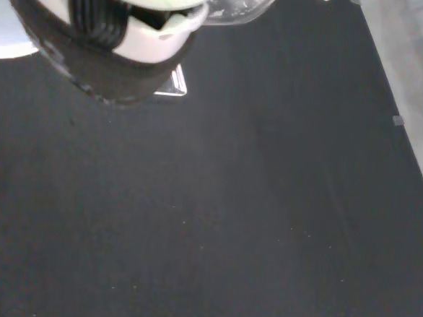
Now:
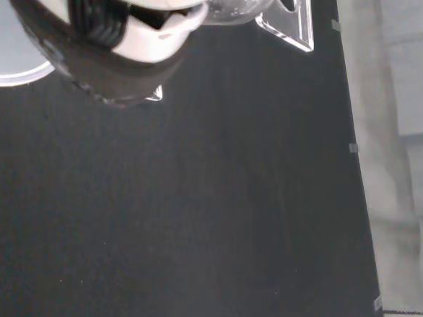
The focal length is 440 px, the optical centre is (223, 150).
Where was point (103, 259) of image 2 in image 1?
[152, 261]
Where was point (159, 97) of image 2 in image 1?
[184, 92]
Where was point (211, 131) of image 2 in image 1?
[242, 121]
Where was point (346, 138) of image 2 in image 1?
[387, 111]
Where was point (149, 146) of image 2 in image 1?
[180, 143]
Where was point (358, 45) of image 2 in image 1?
[382, 18]
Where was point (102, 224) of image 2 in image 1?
[146, 226]
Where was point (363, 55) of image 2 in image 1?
[390, 27]
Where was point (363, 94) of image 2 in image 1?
[397, 68]
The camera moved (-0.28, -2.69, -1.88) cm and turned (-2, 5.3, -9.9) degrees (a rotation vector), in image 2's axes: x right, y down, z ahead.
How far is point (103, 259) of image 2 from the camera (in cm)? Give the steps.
In image 1: (152, 261)
Lens distortion: small
Corrected for the turn = (152, 261) rotated by (2, -5.3, 9.9) degrees = (93, 230)
Disparity in y = 230 - 259 = -29 px
Pixels from centre = 230 - 150 = 80 px
Depth = (focal length × move down - pixels from centre × move ahead) / disparity = (440 × (-2.69) - 80 × (-1.88)) / (-29) = (-1183.6 - (-150.4)) / (-29) = -1033.2 / (-29) = 35.6 cm
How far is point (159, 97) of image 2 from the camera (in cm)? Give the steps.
In image 1: (184, 92)
Lens distortion: small
Corrected for the turn = (184, 92) rotated by (2, -5.3, 9.9) degrees = (155, 66)
Disparity in y = 66 - 97 = -31 px
Pixels from centre = 66 - 150 = -84 px
Depth = (focal length × move down - pixels from centre × move ahead) / disparity = (440 × (-2.69) - (-84) × (-1.88)) / (-31) = (-1183.6 - 157.92) / (-31) = -1341.52 / (-31) = 43.3 cm
